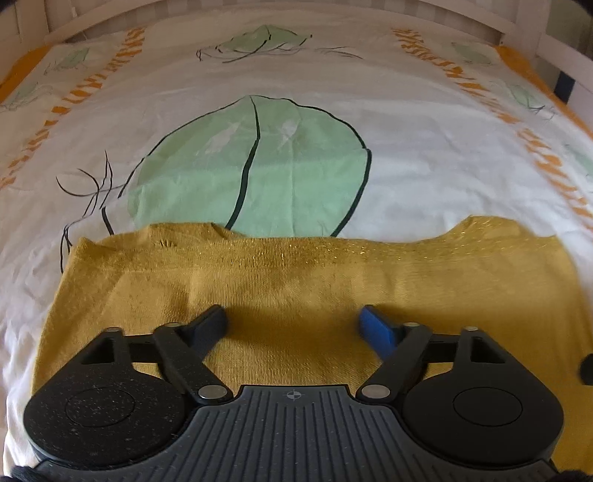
What is the depth value of the folded mustard-yellow knit garment @ (334,282)? Reply in plain English. As far as I can tell, the folded mustard-yellow knit garment @ (334,282) is 0.148 meters from the camera.
Check: the surface at (396,41) nearer than 0.3 meters to camera? No
Which is nearer to the camera, would you say: the surface at (325,174) or the surface at (275,356)? Reply in plain English. Of the surface at (325,174) and the surface at (275,356), the shallower in depth is the surface at (275,356).
Tell me how far into the scene the surface at (129,265) sits, measured from the camera. Reply in plain English. Looking through the camera, the surface at (129,265) is about 0.158 meters away.
